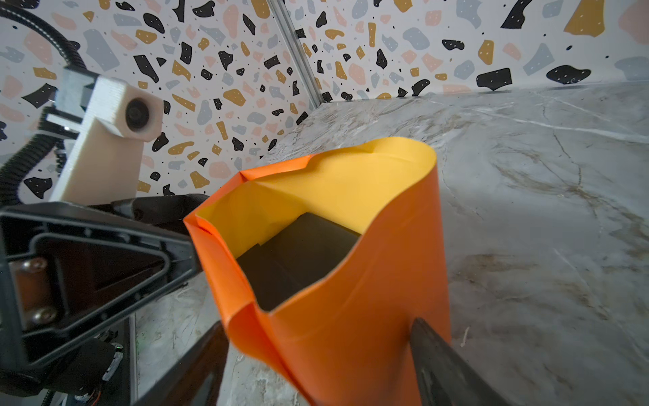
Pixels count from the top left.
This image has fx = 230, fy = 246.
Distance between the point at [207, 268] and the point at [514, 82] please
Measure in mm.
~574 mm

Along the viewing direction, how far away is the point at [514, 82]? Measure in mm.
~421 mm

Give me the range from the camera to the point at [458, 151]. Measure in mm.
~353 mm

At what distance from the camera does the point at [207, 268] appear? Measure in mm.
~85 mm

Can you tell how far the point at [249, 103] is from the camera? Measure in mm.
~700 mm

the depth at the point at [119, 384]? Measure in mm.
~323 mm

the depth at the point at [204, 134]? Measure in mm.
~648 mm

